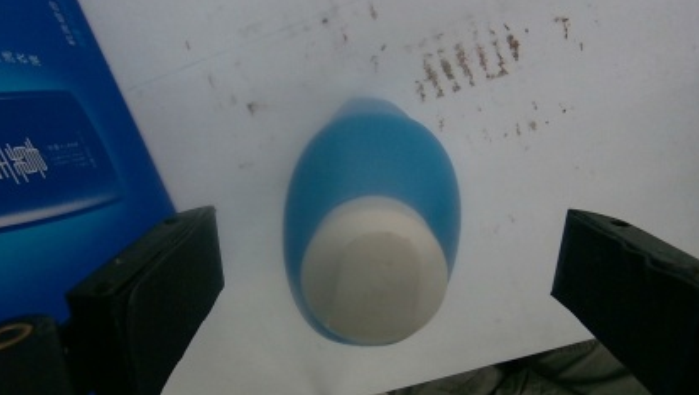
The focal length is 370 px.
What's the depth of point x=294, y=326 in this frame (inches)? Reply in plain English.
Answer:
12 in.
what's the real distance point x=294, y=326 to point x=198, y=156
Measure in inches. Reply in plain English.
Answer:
About 6 in.
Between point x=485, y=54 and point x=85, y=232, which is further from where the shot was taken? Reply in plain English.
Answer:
My answer is point x=485, y=54.
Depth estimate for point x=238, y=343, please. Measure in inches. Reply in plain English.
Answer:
That's 12 in.
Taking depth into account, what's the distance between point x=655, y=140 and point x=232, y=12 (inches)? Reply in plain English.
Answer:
Approximately 12 in.
